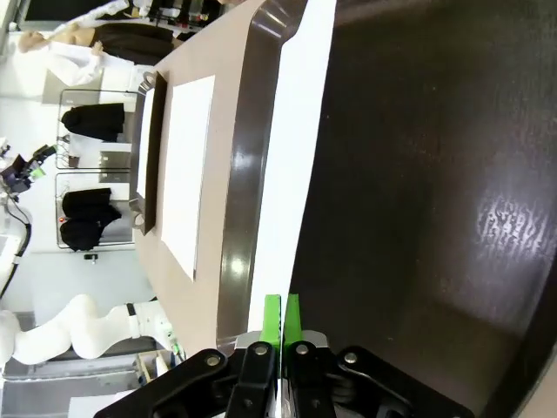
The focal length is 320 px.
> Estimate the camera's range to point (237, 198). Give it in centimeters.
30.3 cm
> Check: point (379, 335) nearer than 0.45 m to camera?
Yes
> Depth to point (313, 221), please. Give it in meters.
0.237 m
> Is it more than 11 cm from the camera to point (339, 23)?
Yes
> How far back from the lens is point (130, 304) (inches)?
36.1 in
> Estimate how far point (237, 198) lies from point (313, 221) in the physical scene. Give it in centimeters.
9.6 cm
